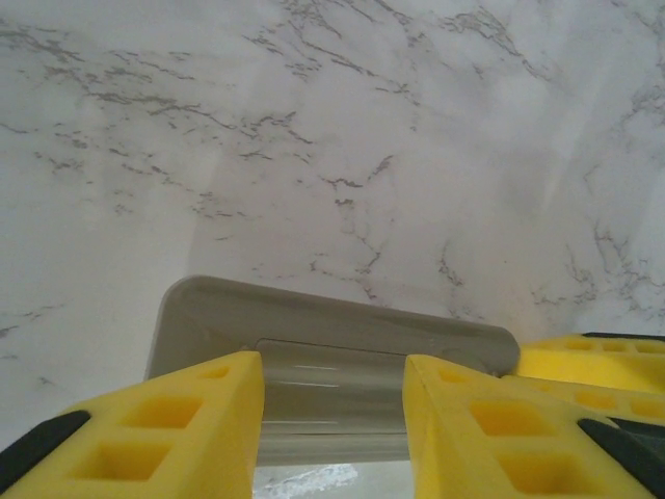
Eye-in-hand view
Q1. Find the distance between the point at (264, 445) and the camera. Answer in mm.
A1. roughly 107 millimetres

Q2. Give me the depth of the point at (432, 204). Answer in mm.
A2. roughly 158 millimetres

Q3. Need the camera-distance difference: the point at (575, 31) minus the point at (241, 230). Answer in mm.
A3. roughly 73 millimetres

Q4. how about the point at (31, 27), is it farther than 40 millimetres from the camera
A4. yep

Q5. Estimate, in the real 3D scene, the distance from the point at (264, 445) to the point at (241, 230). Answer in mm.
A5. roughly 61 millimetres

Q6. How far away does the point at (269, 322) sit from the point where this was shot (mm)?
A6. roughly 107 millimetres

